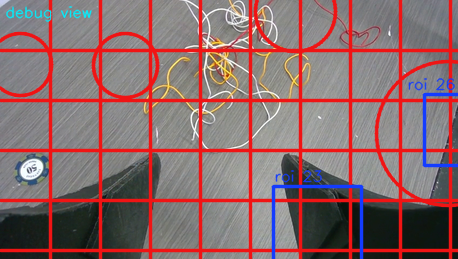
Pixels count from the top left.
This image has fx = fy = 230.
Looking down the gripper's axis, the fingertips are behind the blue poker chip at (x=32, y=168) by 70 millimeters.
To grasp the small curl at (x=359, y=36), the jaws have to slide right.
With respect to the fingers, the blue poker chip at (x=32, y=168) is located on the left.
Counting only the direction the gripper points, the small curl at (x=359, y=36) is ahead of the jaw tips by 308 millimeters.
